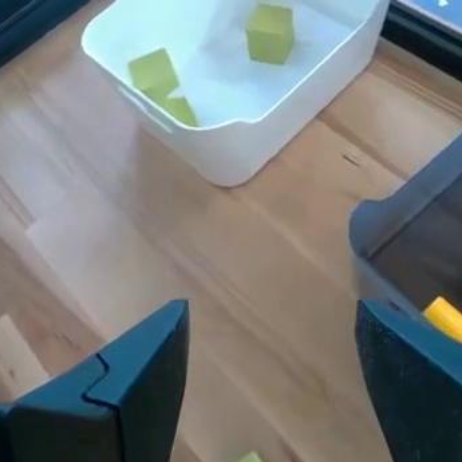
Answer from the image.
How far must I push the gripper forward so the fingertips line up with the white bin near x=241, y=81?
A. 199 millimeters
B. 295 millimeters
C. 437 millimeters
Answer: B.
